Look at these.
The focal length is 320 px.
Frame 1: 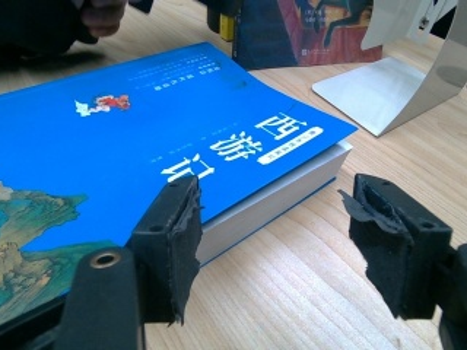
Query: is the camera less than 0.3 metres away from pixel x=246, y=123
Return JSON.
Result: {"answer": true}
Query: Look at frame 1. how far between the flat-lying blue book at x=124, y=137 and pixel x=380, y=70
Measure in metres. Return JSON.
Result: {"answer_m": 0.272}
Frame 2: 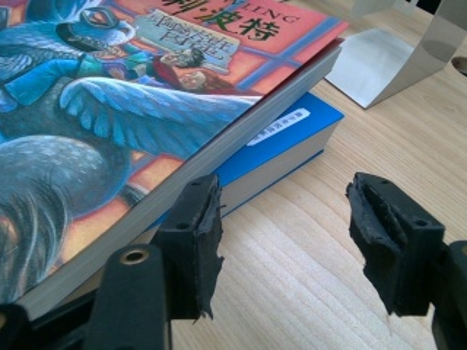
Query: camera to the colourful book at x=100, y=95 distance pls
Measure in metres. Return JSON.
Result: {"answer_m": 0.145}
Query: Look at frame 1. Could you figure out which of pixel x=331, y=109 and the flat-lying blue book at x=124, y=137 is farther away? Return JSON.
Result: {"answer": "pixel x=331, y=109"}
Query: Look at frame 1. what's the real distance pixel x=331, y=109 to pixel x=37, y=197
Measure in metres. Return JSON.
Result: {"answer_m": 0.228}
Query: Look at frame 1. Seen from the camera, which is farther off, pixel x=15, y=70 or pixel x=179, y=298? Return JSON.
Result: {"answer": "pixel x=15, y=70"}
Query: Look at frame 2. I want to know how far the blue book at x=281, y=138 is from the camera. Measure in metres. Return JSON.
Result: {"answer_m": 0.162}
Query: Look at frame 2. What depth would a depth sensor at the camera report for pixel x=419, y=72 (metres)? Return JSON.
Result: {"answer_m": 0.258}
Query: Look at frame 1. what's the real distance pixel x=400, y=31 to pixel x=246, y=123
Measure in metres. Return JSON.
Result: {"answer_m": 0.249}
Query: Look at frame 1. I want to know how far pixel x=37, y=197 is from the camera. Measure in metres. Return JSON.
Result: {"answer_m": 0.160}
